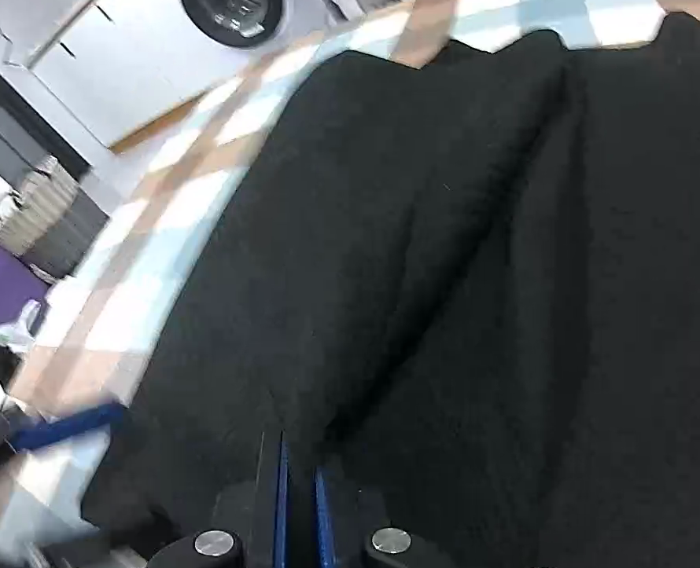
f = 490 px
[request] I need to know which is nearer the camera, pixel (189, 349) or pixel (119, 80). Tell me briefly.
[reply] Pixel (189, 349), it seems.
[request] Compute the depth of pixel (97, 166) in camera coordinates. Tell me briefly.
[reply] It's roughly 2.98 m from the lens.
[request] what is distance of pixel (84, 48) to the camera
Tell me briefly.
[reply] The depth is 2.33 m.
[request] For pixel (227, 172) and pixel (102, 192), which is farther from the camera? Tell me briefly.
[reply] The more distant is pixel (102, 192).
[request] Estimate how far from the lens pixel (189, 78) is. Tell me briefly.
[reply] Estimated at 2.37 m.
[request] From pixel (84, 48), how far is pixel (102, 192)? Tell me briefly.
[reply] Roughly 0.94 m.
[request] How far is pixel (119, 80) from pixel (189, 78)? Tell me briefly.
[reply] Roughly 0.53 m in a straight line.
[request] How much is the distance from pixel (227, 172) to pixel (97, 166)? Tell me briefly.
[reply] Somewhere around 3.12 m.
